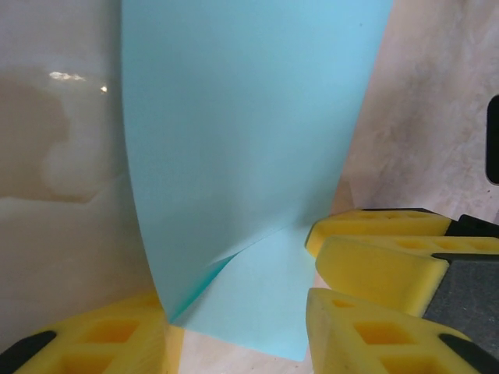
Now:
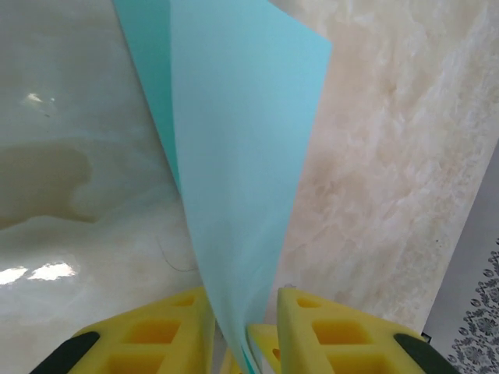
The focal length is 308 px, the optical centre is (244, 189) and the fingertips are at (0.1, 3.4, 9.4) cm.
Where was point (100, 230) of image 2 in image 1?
[98, 213]
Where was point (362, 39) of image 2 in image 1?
out of view
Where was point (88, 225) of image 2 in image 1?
[78, 208]
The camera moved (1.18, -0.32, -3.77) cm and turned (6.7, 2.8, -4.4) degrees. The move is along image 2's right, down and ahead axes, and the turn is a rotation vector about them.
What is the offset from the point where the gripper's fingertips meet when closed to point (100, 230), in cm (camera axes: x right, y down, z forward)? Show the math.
Same point in image 1: (98, 213)
Lens distortion: small
Corrected for the turn = (98, 213) rotated by (-6.7, -2.8, 4.4) degrees = (74, 238)
Disparity in x = 74 − 100 = -26 px
Pixels from centre = 74 − 244 = -170 px
Depth = (focal length × move right − pixels from centre × move ahead) ÷ disparity = (308 × 1.18 − (-170) × (-3.77)) ÷ (-26) = (363.44 − 640.9) ÷ (-26) = -277.46 ÷ (-26) = 10.7 cm
Right of the camera = (x − centre x) × depth ÷ focal length = (100 − 244) × 10.7 ÷ 308 = -5.0 cm
Down from the camera = (y − centre y) × depth ÷ focal length = (230 − 189) × 10.7 ÷ 308 = 1.4 cm
From the fingertips = (right, down, depth) − fingertips = (-5.0, 1.4, 10.7) − (0.1, 3.4, 9.4) = (-5.1, -2.0, 1.3) cm
Would the fingertips close on that exact spot? no
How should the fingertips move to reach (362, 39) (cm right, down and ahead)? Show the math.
Same point in image 1: out of view, so can't triangulate
Depth by eye ≈ 17.4 cm
Right of the camera = (x − centre x) × depth ÷ focal length = (362 − 244) × 17.4 ÷ 308 = 6.7 cm
Down from the camera = (y − centre y) × depth ÷ focal length = (39 − 189) × 17.4 ÷ 308 = -8.5 cm
From the fingertips = (right, down, depth) − fingertips = (6.7, -8.5, 17.4) − (0.1, 3.4, 9.4) = (6.6, -11.9, 8.0) cm
Would the fingertips close on that exact spot? no
